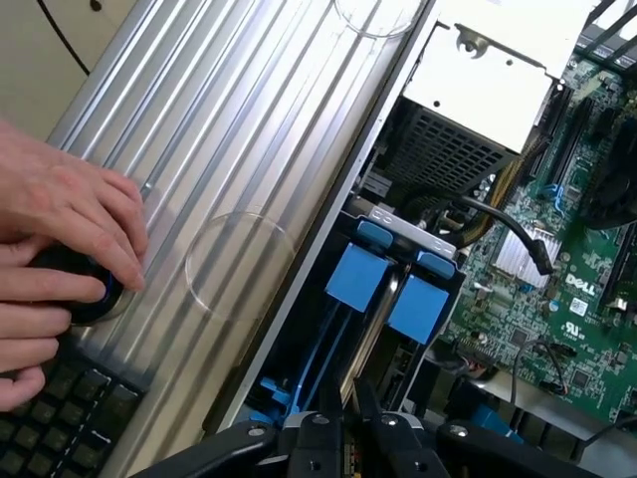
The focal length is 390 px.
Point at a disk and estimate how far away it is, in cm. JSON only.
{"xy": [350, 280], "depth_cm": 18.1}
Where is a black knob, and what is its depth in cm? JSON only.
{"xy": [92, 311], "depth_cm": 30.3}
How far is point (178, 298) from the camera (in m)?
0.337
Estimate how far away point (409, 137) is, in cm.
21.8
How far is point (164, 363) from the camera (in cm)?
32.9
